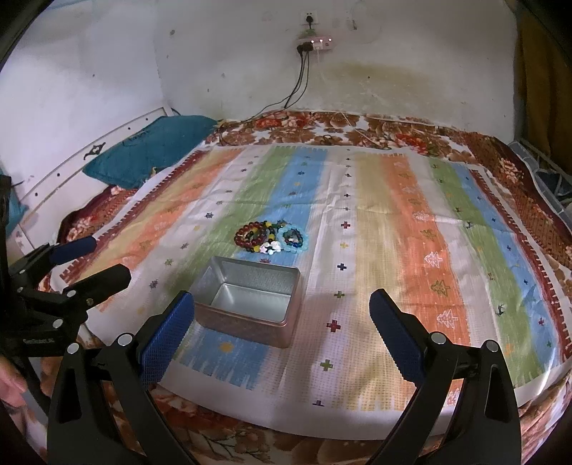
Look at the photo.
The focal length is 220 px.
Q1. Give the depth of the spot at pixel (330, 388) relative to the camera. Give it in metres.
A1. Somewhere near 0.215 m.

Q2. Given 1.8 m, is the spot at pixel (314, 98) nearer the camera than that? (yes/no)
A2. Yes

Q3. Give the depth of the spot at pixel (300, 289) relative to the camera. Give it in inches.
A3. It's about 12.4 in away.

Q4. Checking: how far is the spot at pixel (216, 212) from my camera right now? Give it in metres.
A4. Looks like 0.542 m.

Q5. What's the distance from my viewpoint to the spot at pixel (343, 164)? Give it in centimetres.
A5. The depth is 67.6 cm.

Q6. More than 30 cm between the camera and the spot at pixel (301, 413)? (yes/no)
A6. No

